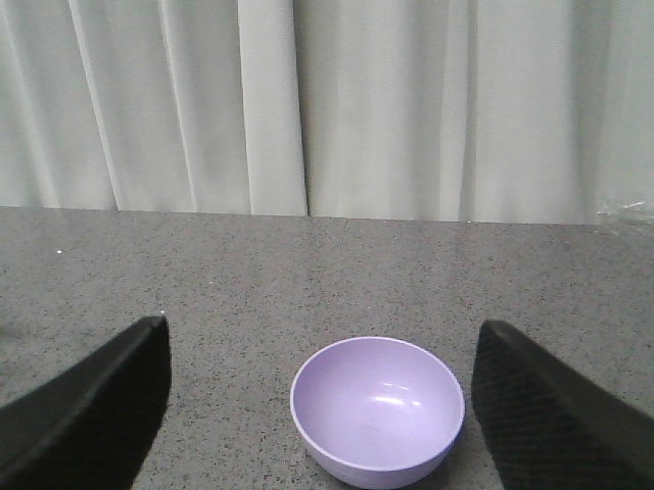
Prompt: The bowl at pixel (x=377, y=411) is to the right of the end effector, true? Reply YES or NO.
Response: YES.

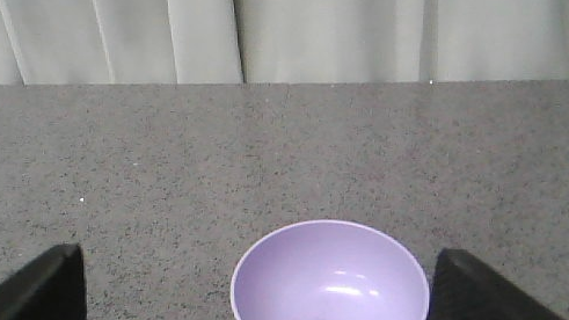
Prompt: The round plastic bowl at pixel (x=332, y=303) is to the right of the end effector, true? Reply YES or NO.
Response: YES.

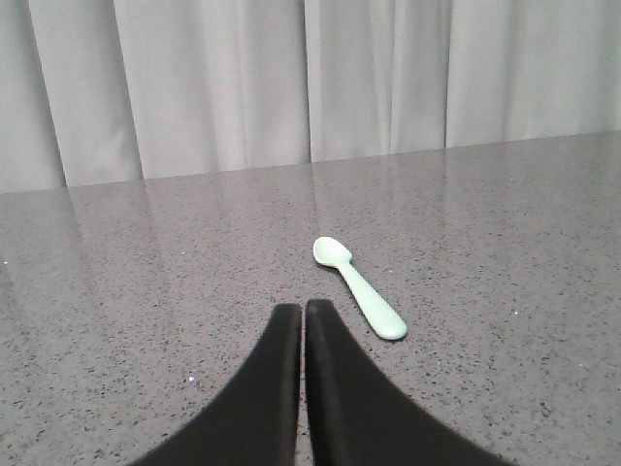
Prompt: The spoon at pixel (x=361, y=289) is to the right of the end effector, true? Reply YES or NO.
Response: YES.

